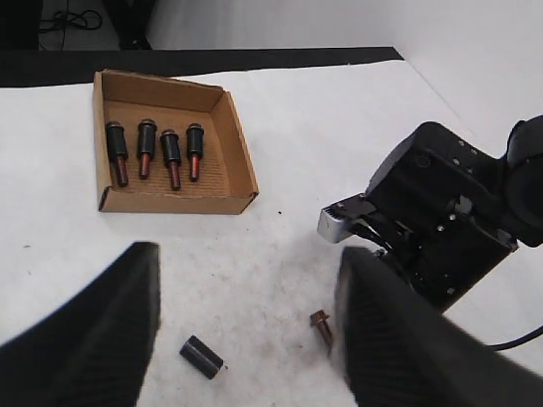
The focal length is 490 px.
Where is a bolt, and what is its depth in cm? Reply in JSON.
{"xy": [323, 325], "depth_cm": 46.8}
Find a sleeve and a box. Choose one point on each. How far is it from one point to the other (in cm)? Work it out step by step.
Sleeve: at (201, 355), depth ~ 39.5 cm
Box: at (175, 201), depth ~ 46.9 cm
Offset across the image ~ 11.9 cm
Depth offset = 46.9 - 39.5 = 7.4 cm
Total distance = sqrt(offset across the image**2 + depth offset**2) = sqrt(11.9**2 + 7.4**2) = 14.0 cm
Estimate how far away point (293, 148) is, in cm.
62.9
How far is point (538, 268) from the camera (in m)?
0.67
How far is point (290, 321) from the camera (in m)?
0.47
